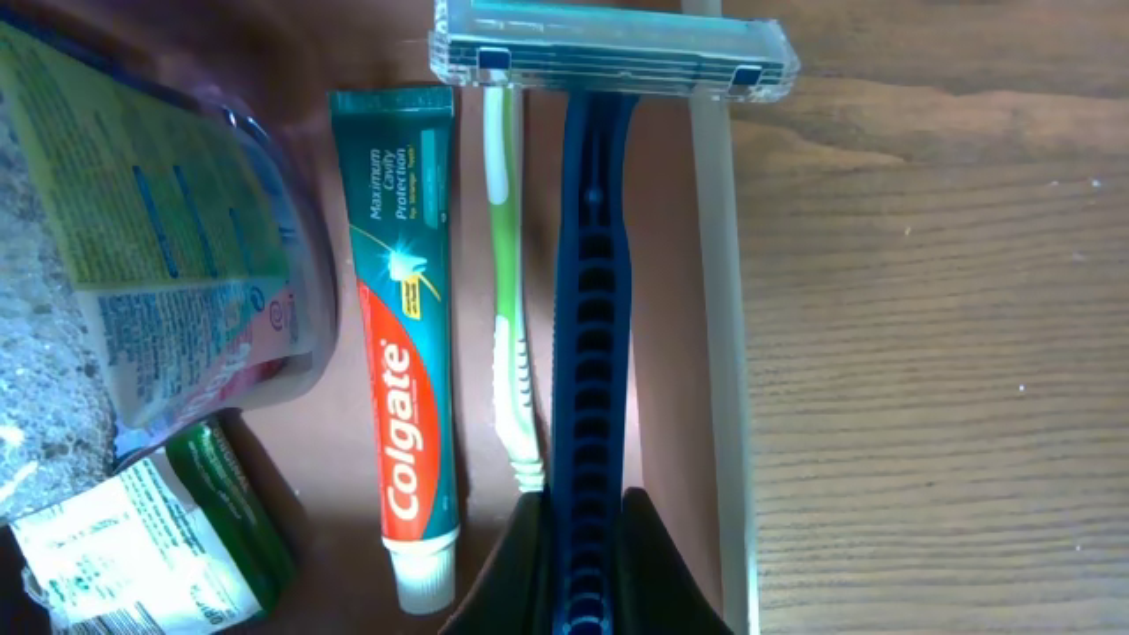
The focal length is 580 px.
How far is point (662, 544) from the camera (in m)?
0.071
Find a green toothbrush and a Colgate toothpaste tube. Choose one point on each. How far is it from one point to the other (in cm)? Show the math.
Green toothbrush: pixel (515, 424), depth ≈ 16.1 cm
Colgate toothpaste tube: pixel (390, 122), depth ≈ 15.4 cm
Difference across the image ≈ 8.9 cm
Depth difference = 16.1 − 15.4 = 0.7 cm
Total distance = √(difference across the image² + depth difference²) = √(8.9² + 0.7²) = 8.9 cm
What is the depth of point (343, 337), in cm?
16.9
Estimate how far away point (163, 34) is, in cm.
15.0
